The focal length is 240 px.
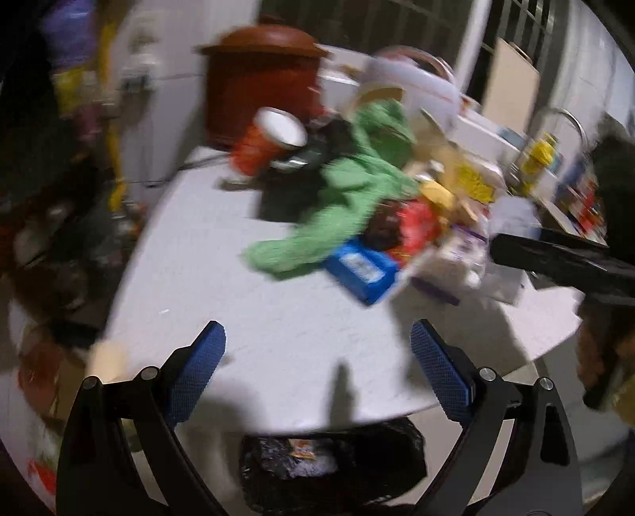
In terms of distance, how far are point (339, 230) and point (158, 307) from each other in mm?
156

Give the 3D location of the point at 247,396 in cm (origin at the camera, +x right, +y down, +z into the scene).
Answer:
(-4.5, 8.8, 13.3)

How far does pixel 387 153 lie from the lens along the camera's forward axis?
8.75 inches

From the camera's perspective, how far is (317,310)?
18.7 cm

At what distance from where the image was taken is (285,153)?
244mm

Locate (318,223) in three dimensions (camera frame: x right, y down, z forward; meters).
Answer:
(-0.001, -0.025, 0.177)

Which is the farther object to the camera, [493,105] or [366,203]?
[493,105]

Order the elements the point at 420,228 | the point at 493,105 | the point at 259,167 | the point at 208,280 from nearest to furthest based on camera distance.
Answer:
the point at 208,280
the point at 420,228
the point at 259,167
the point at 493,105

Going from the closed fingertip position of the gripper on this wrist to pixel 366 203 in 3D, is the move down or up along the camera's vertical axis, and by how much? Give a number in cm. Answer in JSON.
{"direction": "up", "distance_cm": 8.0}

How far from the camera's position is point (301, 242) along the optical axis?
0.174 metres

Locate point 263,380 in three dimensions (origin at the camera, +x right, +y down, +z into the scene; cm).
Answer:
(-3.7, 8.0, 14.3)

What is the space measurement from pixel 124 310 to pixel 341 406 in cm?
18.2

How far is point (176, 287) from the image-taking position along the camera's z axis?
17.5cm

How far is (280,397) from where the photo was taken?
13.7 centimetres

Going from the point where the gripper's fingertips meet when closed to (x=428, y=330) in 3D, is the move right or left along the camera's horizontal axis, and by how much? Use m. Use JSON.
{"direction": "right", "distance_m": 0.048}

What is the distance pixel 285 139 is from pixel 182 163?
1.582 feet

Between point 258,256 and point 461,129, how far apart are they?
2.305ft

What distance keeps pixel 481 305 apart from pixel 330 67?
64.2cm

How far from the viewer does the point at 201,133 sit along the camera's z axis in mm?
505

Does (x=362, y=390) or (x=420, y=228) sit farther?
(x=420, y=228)

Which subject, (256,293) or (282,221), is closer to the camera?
(256,293)

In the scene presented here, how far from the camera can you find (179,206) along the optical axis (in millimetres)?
241

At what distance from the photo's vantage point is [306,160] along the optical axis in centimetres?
21.9

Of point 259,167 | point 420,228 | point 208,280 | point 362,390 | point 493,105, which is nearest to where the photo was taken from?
point 362,390

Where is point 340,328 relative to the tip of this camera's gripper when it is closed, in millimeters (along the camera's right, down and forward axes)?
(16, 19, 49)

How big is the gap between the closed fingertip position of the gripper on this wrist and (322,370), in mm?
49

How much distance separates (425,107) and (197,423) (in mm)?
478
